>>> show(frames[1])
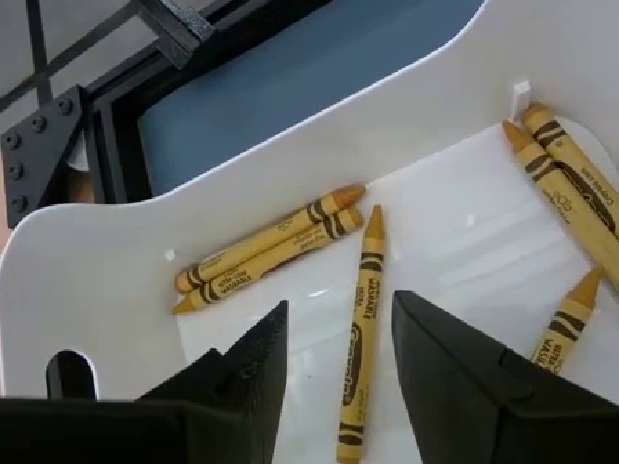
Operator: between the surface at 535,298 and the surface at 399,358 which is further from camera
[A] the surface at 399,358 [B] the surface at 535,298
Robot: B
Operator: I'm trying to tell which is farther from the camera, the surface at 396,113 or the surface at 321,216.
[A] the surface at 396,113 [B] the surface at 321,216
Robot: B
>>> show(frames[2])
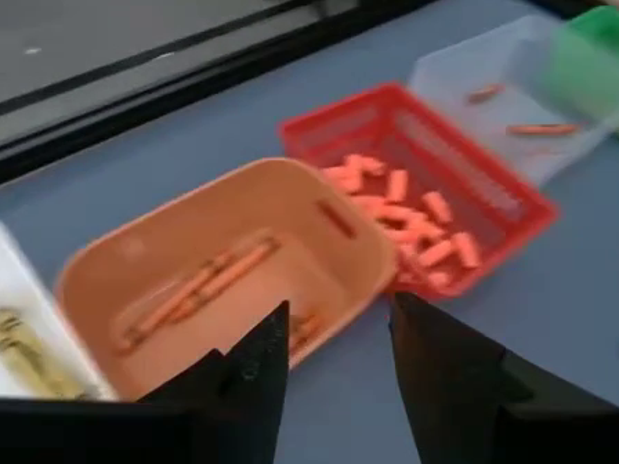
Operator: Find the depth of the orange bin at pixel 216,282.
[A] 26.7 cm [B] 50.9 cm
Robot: A
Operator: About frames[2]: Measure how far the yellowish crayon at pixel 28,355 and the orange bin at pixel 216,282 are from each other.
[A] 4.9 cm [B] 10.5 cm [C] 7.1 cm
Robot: B
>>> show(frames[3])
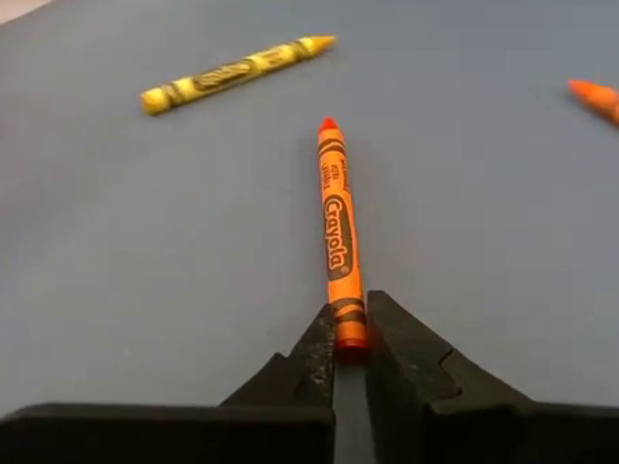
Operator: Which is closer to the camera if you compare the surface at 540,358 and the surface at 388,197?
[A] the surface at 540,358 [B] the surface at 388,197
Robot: A
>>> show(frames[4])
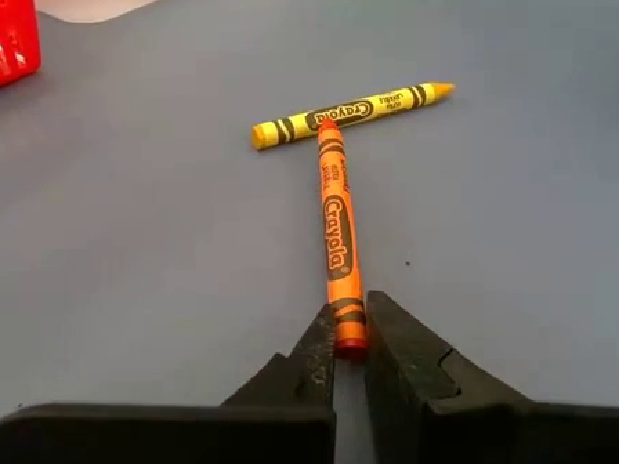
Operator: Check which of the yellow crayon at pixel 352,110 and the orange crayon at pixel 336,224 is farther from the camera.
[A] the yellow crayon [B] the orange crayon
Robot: A
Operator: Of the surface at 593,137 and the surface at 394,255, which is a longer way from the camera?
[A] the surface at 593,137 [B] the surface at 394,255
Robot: A
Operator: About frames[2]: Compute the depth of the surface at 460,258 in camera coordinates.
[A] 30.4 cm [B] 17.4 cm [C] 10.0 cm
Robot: A
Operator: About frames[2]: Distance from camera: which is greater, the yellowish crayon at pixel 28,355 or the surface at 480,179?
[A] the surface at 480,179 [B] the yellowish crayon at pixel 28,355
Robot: A
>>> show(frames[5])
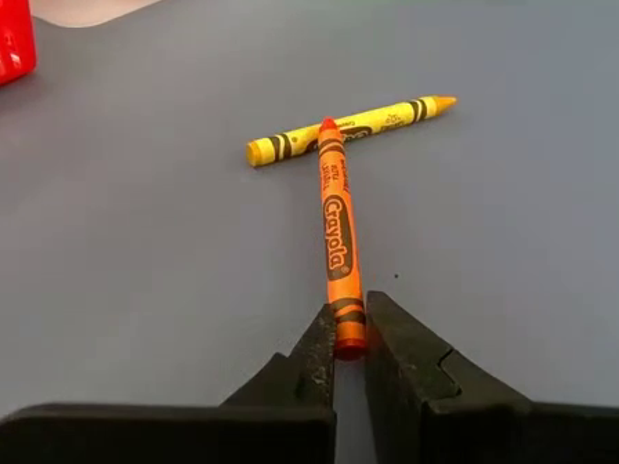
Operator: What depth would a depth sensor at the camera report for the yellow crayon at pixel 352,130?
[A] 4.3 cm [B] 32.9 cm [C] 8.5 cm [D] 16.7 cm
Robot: D
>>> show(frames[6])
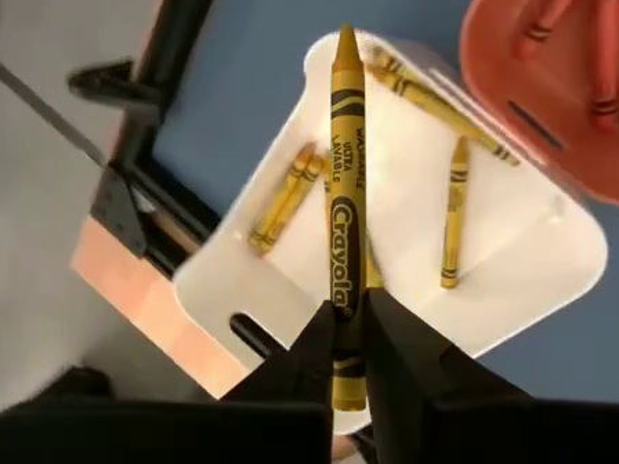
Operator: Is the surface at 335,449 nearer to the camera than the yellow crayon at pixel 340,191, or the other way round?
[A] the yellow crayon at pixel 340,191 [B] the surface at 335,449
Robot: A
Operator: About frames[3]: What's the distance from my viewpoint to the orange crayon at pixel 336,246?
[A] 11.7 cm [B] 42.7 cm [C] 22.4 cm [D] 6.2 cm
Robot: A
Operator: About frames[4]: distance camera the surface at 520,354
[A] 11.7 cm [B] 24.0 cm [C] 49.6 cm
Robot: A
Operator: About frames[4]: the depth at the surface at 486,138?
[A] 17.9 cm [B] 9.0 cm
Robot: A
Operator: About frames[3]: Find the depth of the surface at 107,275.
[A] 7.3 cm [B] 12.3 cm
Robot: B
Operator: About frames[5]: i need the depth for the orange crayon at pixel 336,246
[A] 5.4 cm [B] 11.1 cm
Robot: B
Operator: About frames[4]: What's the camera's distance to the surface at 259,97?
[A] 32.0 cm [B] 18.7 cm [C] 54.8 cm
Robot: B
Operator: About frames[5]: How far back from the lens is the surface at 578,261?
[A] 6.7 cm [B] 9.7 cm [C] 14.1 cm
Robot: C
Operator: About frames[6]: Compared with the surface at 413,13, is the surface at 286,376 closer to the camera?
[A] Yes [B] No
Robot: A
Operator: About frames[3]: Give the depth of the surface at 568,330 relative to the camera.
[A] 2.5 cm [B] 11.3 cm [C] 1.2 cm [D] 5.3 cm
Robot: B
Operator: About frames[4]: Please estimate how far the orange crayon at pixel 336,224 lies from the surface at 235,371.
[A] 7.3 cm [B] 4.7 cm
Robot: B
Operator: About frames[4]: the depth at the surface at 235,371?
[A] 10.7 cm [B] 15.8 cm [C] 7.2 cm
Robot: A
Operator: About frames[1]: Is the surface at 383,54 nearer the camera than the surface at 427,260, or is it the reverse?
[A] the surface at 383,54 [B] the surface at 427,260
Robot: B
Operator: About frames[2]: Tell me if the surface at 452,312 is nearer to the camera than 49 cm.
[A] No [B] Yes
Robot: B
